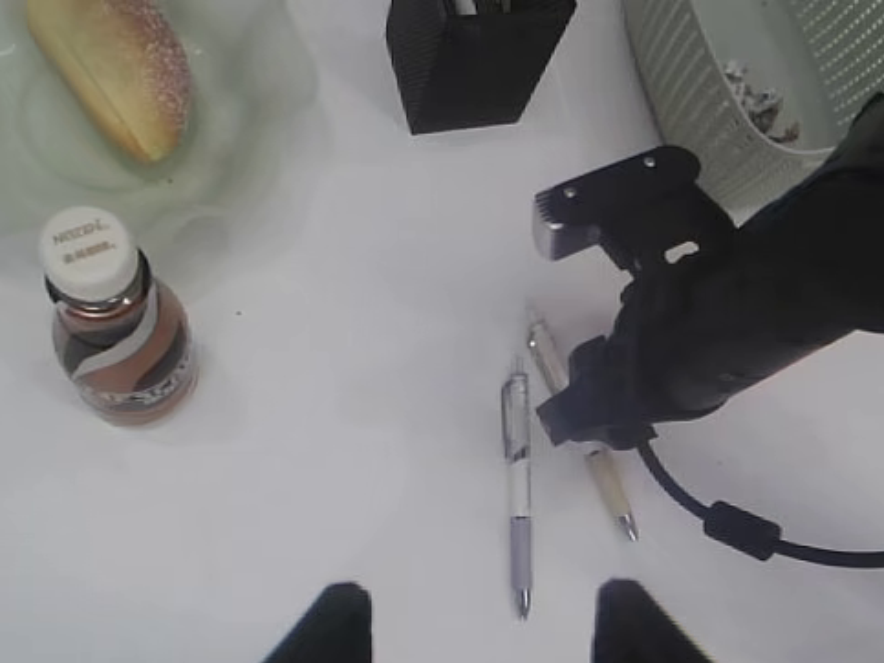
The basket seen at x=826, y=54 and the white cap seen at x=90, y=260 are 51 centimetres apart.
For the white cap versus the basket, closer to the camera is the white cap.
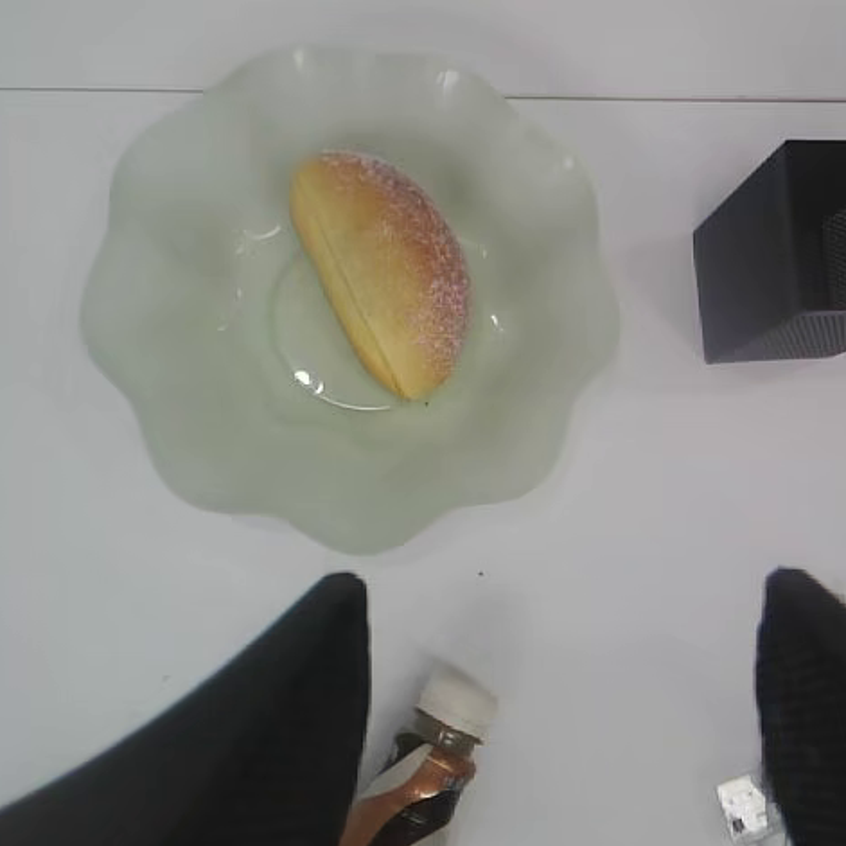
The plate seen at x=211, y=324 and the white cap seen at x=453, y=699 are 20 centimetres apart.
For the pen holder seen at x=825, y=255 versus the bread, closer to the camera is the bread.
